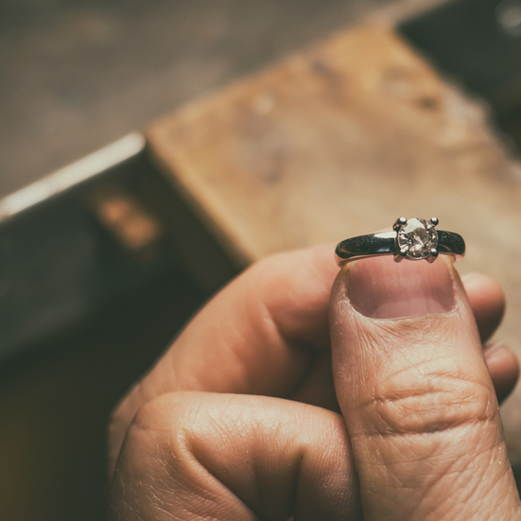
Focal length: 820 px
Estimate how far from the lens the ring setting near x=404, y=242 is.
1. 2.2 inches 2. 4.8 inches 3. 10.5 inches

2.

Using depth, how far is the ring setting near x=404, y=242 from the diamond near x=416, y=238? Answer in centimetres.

0.2 centimetres

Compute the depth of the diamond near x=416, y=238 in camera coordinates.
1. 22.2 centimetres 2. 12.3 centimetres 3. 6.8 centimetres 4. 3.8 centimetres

2.

